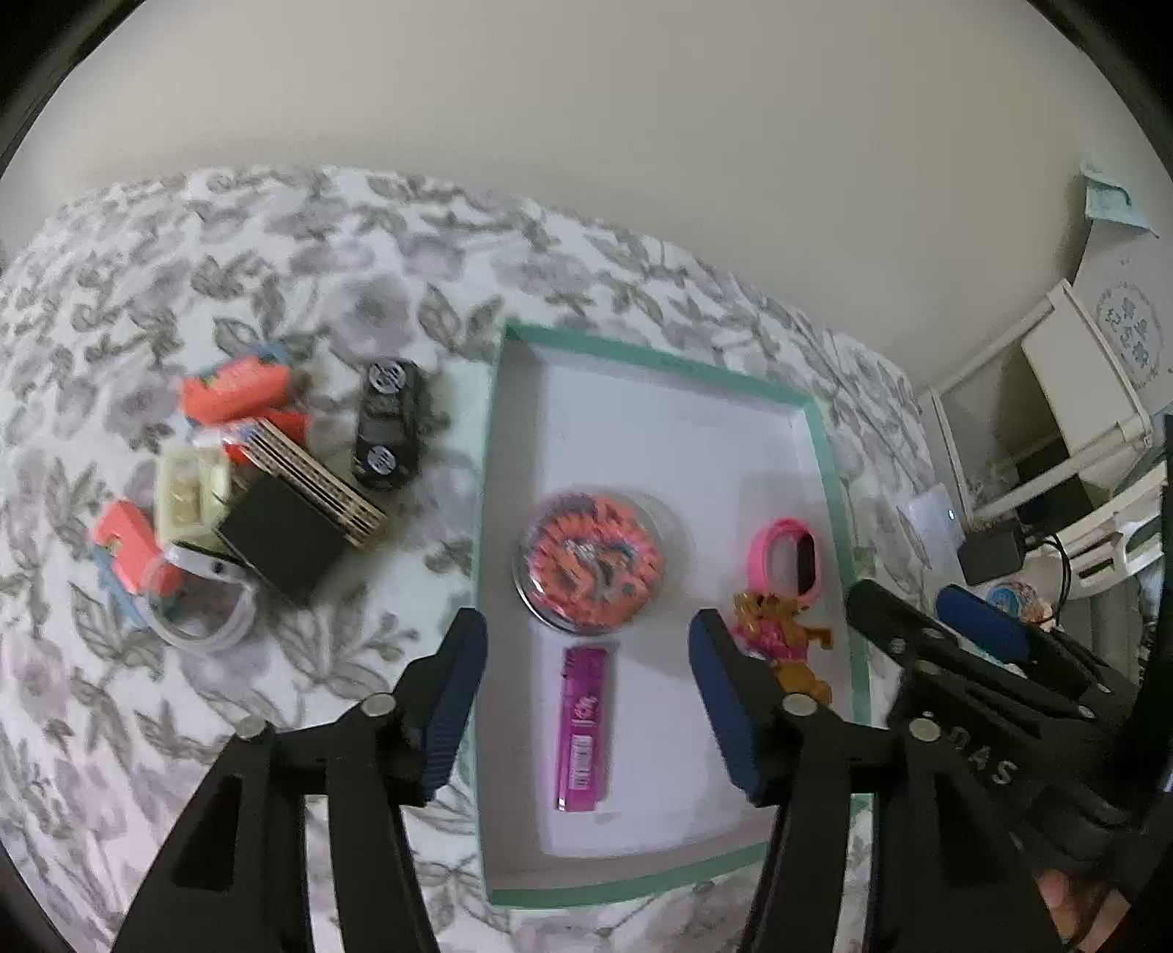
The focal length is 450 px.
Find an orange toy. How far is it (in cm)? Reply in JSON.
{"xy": [590, 561], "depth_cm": 20.6}
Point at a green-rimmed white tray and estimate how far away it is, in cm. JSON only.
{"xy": [824, 455], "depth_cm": 28.9}
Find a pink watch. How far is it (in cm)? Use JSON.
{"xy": [784, 556], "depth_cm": 27.1}
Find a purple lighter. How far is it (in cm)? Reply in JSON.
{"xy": [582, 725], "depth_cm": 18.7}
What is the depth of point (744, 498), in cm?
27.9
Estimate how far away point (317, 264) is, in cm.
25.0
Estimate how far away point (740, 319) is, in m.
0.360
